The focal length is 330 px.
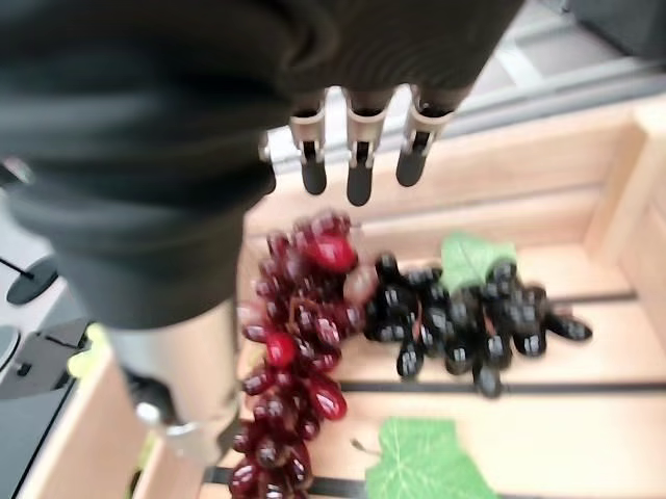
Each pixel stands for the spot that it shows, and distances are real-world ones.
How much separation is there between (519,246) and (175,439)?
0.967 ft

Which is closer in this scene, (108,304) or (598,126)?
(108,304)

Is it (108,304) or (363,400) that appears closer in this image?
(108,304)

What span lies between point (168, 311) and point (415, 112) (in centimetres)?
10.6

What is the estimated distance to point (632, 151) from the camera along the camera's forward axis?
0.200 metres

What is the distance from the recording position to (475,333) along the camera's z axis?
0.775 ft

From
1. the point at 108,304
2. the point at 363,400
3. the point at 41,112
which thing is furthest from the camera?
the point at 363,400

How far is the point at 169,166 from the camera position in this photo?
4.9cm

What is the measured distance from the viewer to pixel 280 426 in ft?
0.695

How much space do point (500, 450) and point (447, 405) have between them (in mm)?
39

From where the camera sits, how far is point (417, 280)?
10.44 inches

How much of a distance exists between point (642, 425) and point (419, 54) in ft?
0.840

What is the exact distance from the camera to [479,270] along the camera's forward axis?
0.839ft

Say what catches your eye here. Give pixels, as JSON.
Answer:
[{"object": "black grapes", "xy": [468, 317]}]

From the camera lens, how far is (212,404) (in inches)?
3.17

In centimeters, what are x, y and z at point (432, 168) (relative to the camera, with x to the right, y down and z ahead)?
(8.5, -7.1, 24.3)

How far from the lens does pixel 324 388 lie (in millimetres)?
229

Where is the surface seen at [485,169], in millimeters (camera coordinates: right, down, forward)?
(121, -69, 239)
